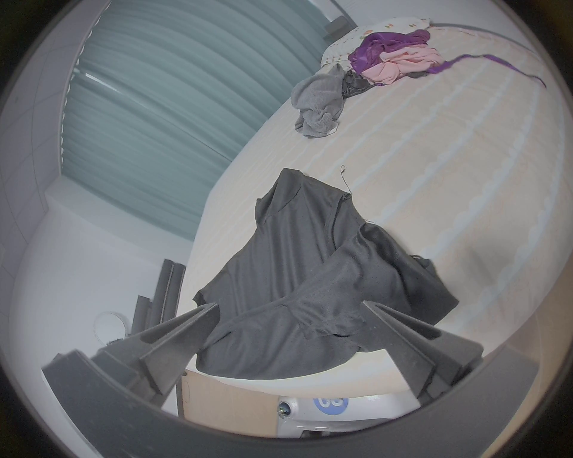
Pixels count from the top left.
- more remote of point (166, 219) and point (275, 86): point (166, 219)
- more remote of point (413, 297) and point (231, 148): point (231, 148)
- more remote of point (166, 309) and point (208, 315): point (166, 309)
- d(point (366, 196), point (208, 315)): 24.0 cm
